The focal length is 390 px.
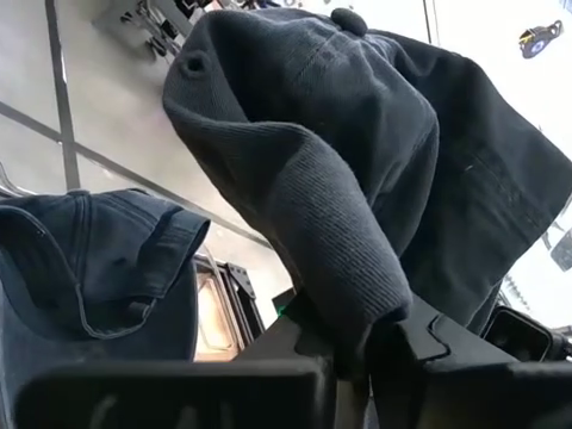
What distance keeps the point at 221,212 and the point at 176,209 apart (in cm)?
276.2

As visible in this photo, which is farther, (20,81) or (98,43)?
(98,43)

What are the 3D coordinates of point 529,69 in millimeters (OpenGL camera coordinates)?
(1916, 1140, -2866)

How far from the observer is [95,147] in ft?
7.113

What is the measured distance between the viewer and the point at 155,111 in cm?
312.0

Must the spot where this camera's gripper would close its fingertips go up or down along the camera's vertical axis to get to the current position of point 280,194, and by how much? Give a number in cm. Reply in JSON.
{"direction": "up", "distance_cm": 2.4}

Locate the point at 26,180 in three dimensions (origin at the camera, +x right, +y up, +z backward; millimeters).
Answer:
(-1033, 135, -1625)

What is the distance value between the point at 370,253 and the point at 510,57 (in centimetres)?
361.2

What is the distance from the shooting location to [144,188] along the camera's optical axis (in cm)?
235.6

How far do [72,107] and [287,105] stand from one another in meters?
2.422

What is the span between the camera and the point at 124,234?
327 mm

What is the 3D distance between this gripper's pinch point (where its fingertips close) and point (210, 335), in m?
0.476

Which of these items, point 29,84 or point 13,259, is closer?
point 13,259

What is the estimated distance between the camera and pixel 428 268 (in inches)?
5.79

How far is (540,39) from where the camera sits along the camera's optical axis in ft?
8.835

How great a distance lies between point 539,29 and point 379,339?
11.364 feet

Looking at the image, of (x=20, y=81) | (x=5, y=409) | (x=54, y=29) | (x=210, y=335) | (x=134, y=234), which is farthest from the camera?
(x=54, y=29)

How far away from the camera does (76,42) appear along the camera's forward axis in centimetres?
264.0

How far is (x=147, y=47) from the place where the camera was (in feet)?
12.263

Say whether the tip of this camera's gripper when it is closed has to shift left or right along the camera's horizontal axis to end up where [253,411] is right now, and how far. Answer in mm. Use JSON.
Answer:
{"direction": "left", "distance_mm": 22}

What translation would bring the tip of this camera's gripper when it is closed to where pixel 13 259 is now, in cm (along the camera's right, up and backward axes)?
(-20.2, -1.0, -16.6)

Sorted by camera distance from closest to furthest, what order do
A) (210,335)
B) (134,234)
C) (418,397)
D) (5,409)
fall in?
(418,397)
(5,409)
(134,234)
(210,335)

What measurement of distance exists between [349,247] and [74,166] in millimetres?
2123

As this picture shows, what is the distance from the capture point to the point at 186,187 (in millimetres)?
2850

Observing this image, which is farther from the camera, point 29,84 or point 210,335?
point 29,84

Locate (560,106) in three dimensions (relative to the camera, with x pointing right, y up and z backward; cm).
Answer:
(214.6, 84.4, -282.5)

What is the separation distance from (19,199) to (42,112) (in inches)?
77.95
